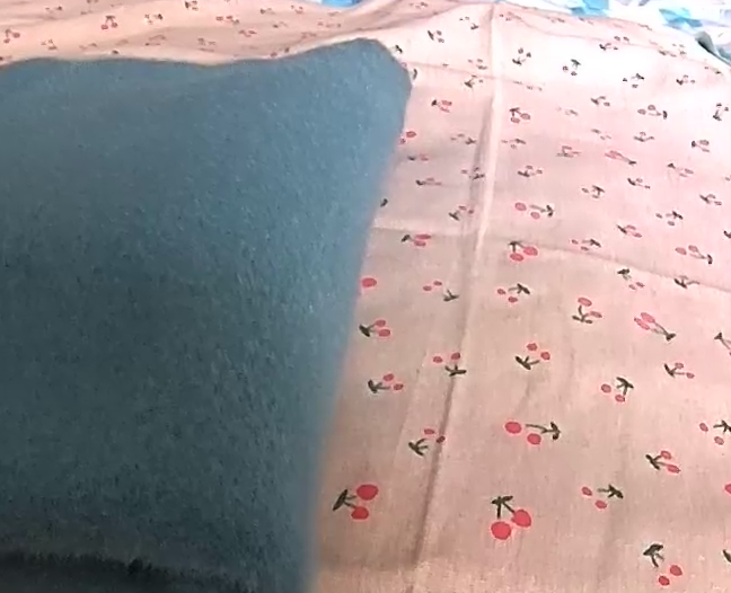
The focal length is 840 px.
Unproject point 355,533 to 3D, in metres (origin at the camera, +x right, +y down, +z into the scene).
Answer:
(-0.002, 0.067, 0.233)

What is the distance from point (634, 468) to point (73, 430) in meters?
0.18

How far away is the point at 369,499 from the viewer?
243mm

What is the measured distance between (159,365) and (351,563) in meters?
0.08

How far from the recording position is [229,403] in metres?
0.20

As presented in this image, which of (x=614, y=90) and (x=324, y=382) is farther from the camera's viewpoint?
(x=614, y=90)

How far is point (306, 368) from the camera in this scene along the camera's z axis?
22.3 centimetres

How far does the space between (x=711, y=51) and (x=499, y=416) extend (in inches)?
20.21

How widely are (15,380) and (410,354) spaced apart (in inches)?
5.58

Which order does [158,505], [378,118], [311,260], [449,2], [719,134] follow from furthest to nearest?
[449,2], [719,134], [378,118], [311,260], [158,505]

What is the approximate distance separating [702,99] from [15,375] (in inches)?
17.28

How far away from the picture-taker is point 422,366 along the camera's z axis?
294 millimetres

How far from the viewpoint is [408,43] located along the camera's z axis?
0.53 meters

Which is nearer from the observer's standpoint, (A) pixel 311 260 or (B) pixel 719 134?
(A) pixel 311 260

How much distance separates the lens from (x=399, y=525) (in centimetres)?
23.5

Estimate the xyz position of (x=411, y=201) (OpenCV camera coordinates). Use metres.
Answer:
(0.022, -0.045, 0.392)

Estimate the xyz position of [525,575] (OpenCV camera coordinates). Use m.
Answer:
(0.046, 0.075, 0.223)

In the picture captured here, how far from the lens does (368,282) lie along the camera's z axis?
33.7 cm

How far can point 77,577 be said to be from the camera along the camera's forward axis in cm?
20.0

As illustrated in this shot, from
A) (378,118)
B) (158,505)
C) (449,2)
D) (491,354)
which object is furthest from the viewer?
(449,2)

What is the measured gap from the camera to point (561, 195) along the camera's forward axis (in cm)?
40.7

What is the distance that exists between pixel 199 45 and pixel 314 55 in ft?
0.72

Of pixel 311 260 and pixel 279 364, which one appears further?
pixel 311 260
